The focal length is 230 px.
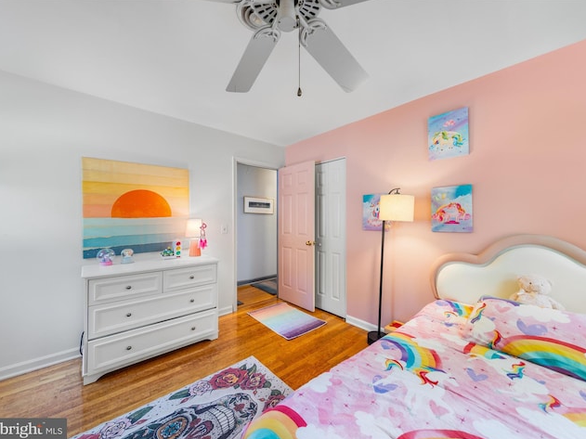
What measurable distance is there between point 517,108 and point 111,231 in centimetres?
364

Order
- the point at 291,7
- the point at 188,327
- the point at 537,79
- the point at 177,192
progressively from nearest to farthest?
the point at 291,7 < the point at 537,79 < the point at 188,327 < the point at 177,192

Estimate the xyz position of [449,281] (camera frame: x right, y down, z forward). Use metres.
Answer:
(1.33, 0.53, 1.94)

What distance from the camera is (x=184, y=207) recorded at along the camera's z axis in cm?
269

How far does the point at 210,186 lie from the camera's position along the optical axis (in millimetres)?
2919

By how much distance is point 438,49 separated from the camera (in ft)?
5.17

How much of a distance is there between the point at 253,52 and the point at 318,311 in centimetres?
298

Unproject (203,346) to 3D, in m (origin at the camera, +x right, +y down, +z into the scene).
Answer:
(-0.90, 1.28, 2.29)

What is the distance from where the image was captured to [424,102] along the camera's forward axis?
2181mm

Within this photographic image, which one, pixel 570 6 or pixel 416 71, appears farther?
pixel 416 71

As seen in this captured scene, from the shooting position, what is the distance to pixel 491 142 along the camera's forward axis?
6.01ft

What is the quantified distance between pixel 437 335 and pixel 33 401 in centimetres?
278

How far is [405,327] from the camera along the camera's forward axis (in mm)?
1572

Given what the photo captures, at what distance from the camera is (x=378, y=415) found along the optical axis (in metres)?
0.85

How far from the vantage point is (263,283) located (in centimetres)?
447

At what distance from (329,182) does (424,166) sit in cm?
121

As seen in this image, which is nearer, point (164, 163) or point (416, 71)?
point (416, 71)

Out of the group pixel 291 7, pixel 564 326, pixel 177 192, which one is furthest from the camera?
pixel 177 192

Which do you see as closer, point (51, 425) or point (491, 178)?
point (51, 425)

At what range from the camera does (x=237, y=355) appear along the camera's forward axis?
2155mm

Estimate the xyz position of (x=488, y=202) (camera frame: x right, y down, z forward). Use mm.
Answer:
(1581, -135, 1854)

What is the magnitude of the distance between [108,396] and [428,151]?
130 inches

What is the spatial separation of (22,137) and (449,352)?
136 inches
